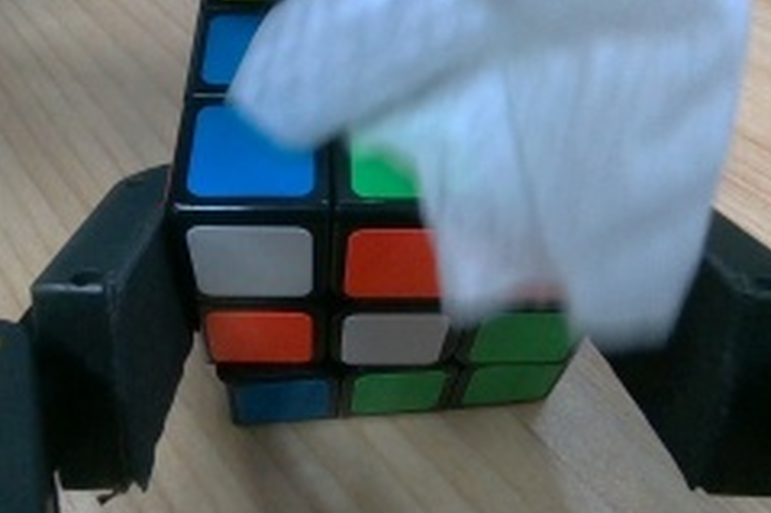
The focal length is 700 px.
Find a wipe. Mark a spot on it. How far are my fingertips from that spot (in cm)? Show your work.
Where the fingertips would meet: at (377, 227), depth ≈ 11.2 cm
Wipe: at (540, 43), depth ≈ 6.5 cm
Forward = object depth - fingertip depth = 6.5 - 11.2 = -4.7 cm
Right of the fingertips ≈ 1.2 cm
Down from the fingertips ≈ -2.0 cm
Total distance = sqrt(forward^2 + right^2 + down^2) = sqrt((-4.7)^2 + 1.2^2 + (-2.0)^2) = 5.2 cm
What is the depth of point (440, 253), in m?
0.072
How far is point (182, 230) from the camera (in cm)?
7.1
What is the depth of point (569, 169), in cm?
6.7
